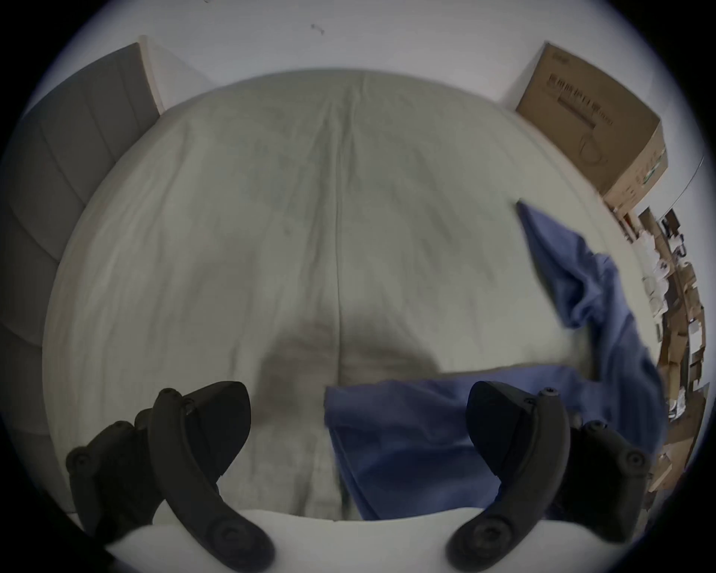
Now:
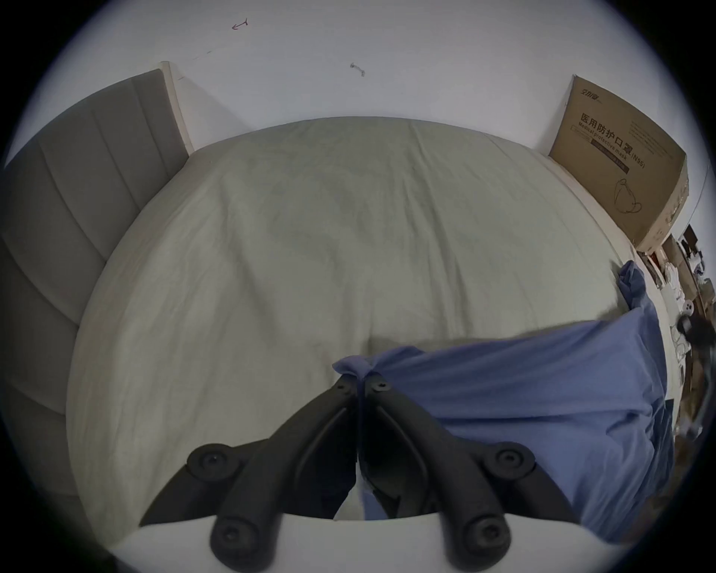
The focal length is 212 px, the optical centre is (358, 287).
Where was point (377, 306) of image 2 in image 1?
[280, 167]
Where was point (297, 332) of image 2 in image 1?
[216, 189]
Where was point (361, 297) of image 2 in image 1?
[269, 164]
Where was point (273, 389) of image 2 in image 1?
[189, 227]
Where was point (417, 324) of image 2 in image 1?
[310, 174]
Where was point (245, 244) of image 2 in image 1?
[195, 152]
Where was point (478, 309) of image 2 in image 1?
[372, 168]
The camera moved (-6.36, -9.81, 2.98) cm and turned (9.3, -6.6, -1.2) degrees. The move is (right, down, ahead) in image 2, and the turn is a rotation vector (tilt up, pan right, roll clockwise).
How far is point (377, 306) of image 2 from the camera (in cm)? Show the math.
In image 1: (280, 167)
Lens distortion: too large to triangulate
Depth by eye ≈ 16.1 cm
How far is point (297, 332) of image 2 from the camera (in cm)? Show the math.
In image 1: (216, 189)
Lens distortion: too large to triangulate
Depth by eye ≈ 14.9 cm
